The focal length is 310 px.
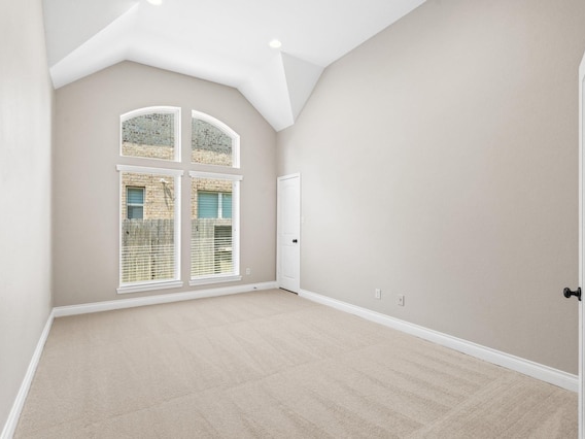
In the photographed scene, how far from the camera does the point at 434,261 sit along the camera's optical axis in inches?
136

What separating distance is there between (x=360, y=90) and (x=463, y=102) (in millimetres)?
1491

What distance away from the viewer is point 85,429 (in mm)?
1901

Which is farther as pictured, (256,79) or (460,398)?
(256,79)

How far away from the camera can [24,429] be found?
1881 millimetres

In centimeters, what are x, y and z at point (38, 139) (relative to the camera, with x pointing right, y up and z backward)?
(-239, 75, -284)

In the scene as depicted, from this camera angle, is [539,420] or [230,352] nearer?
[539,420]

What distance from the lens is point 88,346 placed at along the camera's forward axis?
314cm

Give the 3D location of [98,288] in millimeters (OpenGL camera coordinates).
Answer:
(-2781, -980, -4364)

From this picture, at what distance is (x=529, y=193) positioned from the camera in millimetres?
2761

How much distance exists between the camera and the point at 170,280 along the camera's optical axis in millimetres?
4993

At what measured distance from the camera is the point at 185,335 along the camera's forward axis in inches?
138

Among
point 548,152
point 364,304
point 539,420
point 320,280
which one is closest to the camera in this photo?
point 539,420

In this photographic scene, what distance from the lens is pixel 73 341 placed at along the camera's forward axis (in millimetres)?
3258

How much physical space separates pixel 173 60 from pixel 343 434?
16.6ft

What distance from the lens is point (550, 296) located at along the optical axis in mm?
2639

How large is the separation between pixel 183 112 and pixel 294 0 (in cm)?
252

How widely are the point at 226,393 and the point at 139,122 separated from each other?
13.8ft

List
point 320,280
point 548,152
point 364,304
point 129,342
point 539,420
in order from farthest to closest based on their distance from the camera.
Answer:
point 320,280, point 364,304, point 129,342, point 548,152, point 539,420

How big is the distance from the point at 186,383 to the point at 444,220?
9.50 ft

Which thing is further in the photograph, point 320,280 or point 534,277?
point 320,280

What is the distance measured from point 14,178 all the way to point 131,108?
312 centimetres

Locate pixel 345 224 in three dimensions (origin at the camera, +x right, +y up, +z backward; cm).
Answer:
(75, -7, -456)
